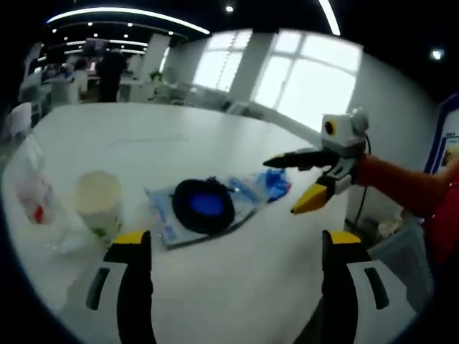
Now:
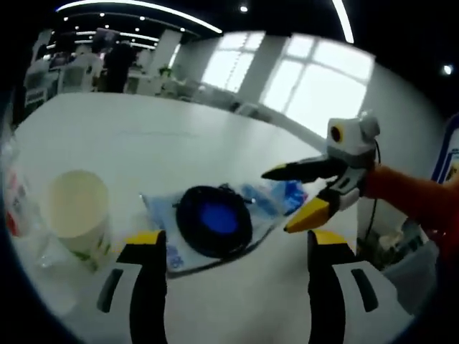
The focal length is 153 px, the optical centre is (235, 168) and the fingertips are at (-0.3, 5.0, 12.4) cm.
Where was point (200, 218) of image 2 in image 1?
[191, 204]
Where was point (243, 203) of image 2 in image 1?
[227, 192]
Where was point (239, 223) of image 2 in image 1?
[224, 208]
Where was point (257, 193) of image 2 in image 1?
[241, 183]
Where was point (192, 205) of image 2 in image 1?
[184, 194]
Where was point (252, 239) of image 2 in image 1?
[234, 220]
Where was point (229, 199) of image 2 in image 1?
[215, 189]
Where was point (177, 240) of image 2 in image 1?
[173, 221]
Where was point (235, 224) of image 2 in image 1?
[221, 208]
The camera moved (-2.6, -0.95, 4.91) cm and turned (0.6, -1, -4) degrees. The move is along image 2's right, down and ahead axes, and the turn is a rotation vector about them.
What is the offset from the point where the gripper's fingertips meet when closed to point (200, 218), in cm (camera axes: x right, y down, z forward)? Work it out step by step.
Match in image 1: (191, 204)
Lens distortion: small
Without the rotation = (191, 204) rotated by (-0.6, 1, 4) degrees = (191, 202)
Disparity in y = 202 - 218 = -16 px
Pixels from centre = 202 - 168 = 34 px
Depth = (focal length * move down - pixels from centre * move ahead) / disparity = (153 * (-0.95) - 34 * 4.91) / (-16) = (-145.35 - 166.94) / (-16) = -312.29 / (-16) = 19.5 cm
Right of the camera: about -4.7 cm
Down from the camera: about 6.7 cm
From the fingertips = (right, down, depth) - fingertips = (-4.7, 6.7, 19.5) - (-0.3, 5.0, 12.4) = (-4.4, 1.7, 7.1) cm
Would closing now pinch that exact spot? no
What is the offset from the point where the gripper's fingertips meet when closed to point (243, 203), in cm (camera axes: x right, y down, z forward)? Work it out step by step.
Match in image 1: (227, 192)
Lens distortion: small
Without the rotation = (227, 192) rotated by (-0.6, 1, 4) degrees = (228, 193)
Disparity in x = 228 - 243 = -15 px
Pixels from centre = 228 - 235 = -7 px
Depth = (focal length * move right - pixels from centre * move ahead) / disparity = (153 * (-2.6) - (-7) * 4.91) / (-15) = (-397.8 - (-34.37)) / (-15) = -363.43 / (-15) = 24.2 cm
Right of the camera = (x - centre x) * depth / focal length = (243 - 235) * 24.2 / 153 = 1.3 cm
Down from the camera = (y - centre y) * depth / focal length = (203 - 168) * 24.2 / 153 = 5.5 cm
From the fingertips = (right, down, depth) - fingertips = (1.3, 5.5, 24.2) - (-0.3, 5.0, 12.4) = (1.6, 0.5, 11.8) cm
Would closing now pinch that exact spot? no
